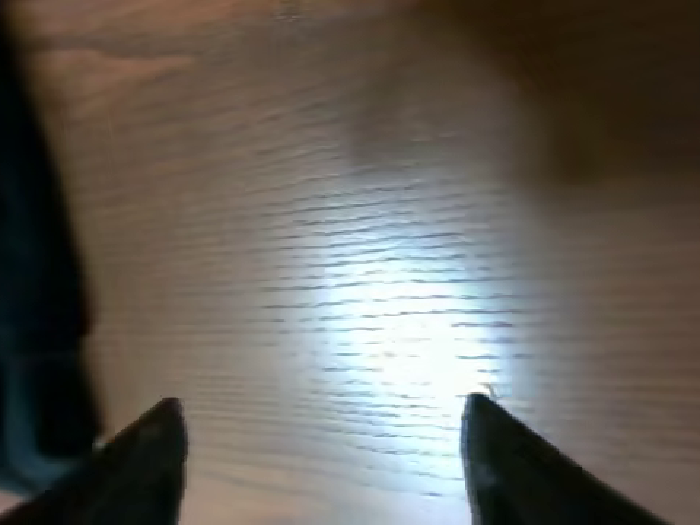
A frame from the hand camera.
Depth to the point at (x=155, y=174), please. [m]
about 0.155 m
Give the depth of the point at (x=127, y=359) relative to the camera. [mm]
about 194 mm
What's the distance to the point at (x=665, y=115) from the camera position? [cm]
about 11.5 cm
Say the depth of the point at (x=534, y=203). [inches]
about 5.1 in
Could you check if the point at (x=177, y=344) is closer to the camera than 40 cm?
yes
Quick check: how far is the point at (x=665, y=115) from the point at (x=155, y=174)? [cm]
about 14.6 cm
